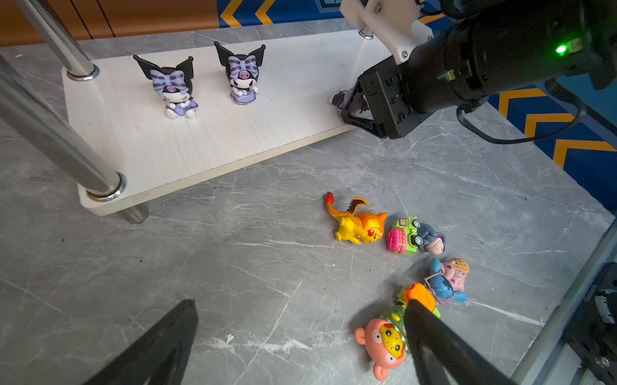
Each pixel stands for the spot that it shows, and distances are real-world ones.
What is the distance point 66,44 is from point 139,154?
13.6 centimetres

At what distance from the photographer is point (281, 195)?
306 millimetres

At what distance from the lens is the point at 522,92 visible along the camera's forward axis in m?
0.543

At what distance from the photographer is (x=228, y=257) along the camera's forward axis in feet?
0.836

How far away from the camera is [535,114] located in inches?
21.07

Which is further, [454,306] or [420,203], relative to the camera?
[420,203]

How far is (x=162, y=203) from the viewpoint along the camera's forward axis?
0.269m

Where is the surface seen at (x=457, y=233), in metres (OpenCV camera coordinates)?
(0.243, 0.065, 0.336)

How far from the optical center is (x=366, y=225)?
0.877ft

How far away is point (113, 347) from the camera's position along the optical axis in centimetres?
19.9

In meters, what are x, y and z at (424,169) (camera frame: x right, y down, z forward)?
(0.220, -0.033, 0.387)

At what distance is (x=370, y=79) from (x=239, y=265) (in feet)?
0.755

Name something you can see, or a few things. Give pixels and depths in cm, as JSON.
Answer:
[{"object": "horned figurines", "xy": [173, 87], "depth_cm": 22.3}]

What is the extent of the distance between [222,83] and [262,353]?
30.7cm

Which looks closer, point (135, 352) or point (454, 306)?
point (135, 352)

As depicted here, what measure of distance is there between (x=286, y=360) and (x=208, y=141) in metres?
0.235

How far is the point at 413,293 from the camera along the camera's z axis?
243 mm

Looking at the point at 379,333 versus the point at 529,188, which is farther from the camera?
the point at 529,188
